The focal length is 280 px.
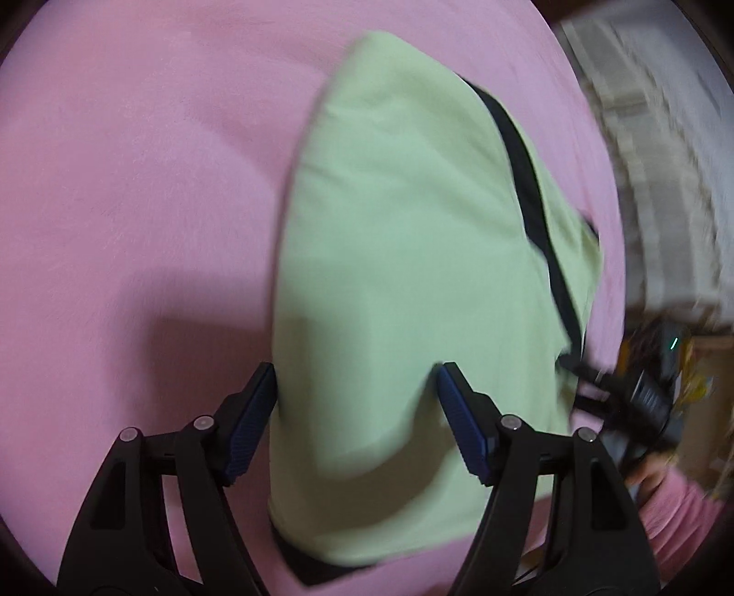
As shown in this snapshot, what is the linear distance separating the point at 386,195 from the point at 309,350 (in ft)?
0.251

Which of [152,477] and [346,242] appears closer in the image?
[152,477]

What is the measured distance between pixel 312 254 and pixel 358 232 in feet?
0.070

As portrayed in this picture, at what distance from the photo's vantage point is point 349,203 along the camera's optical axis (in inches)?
4.57

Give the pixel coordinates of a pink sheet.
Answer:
(137, 183)

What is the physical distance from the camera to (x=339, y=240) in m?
0.114

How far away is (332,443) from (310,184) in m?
0.109

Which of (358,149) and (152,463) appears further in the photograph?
(358,149)

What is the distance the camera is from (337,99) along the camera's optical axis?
0.118 metres

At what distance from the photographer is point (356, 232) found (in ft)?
0.382

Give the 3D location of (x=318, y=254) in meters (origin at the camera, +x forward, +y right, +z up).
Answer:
(0.113, -0.018, 0.016)

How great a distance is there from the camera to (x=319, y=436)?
103 millimetres

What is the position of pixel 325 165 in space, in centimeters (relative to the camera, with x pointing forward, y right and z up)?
(11.5, -1.6, 5.7)

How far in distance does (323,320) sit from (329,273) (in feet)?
0.062

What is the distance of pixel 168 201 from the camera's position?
97 millimetres

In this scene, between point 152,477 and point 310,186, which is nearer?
point 152,477

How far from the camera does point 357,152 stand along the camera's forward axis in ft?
0.388

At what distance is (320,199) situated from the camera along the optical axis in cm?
11.4
